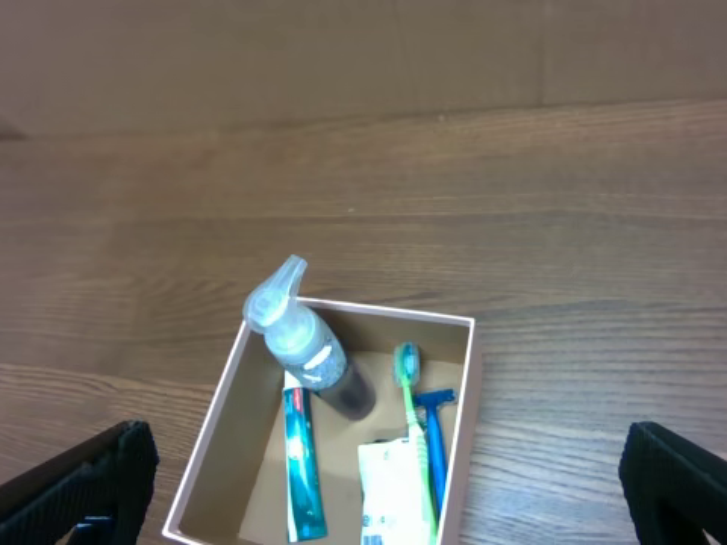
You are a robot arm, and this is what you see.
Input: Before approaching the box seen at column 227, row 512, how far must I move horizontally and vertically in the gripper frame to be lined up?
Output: Left: 4.9 inches / down: 10.7 inches.
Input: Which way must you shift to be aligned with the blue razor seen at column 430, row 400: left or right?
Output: Right.
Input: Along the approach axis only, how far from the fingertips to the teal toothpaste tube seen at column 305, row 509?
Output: About 8.4 inches.
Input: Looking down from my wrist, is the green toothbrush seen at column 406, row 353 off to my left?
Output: No.
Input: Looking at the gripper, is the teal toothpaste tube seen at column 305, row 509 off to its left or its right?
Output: Left.
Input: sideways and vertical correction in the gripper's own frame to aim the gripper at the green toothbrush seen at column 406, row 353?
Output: Right: 0.8 inches / down: 6.6 inches.
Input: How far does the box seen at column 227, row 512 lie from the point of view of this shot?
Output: About 15.6 inches.
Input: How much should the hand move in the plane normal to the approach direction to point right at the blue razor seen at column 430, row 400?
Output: Right: 1.6 inches / down: 7.9 inches.
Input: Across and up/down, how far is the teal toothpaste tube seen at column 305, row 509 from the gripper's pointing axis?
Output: Left: 2.5 inches / down: 10.8 inches.
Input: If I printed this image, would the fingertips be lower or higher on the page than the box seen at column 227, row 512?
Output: Higher.
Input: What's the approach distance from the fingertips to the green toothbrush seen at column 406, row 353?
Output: About 11.0 inches.
